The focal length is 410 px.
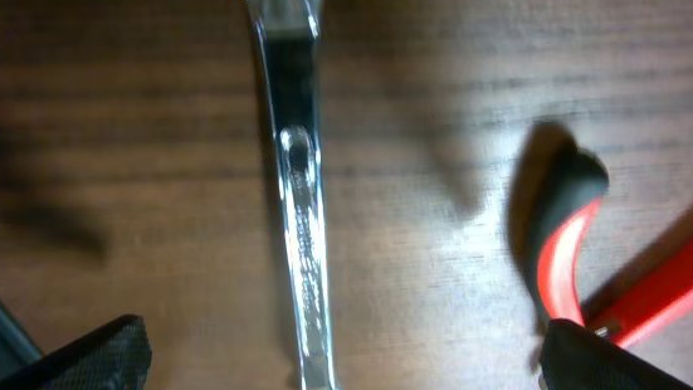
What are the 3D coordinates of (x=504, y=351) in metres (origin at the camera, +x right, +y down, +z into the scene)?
(0.057, 0.056, 0.148)

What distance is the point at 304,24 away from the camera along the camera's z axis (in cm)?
7.4

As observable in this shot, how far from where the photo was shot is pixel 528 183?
0.10m

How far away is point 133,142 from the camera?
0.09m

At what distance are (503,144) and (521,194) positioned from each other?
17 mm

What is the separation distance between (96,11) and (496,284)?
4.80 inches

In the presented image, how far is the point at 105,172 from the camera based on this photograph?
0.302 ft

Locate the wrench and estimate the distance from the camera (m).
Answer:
(298, 215), 0.097 m

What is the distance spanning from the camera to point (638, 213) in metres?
0.11

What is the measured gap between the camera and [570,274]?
10.8cm

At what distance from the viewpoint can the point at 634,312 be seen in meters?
0.13

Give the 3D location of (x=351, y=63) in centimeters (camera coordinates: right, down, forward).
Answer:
(0.1, -2.7, 8.2)

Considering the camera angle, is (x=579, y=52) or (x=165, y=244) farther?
(x=165, y=244)

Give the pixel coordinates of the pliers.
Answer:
(557, 261)

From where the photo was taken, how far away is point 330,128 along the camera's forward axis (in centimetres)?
9.1

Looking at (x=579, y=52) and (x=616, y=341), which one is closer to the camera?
(x=579, y=52)

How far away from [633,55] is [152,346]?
15.2 centimetres

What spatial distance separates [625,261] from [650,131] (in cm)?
4.6

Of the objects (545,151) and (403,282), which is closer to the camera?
(545,151)
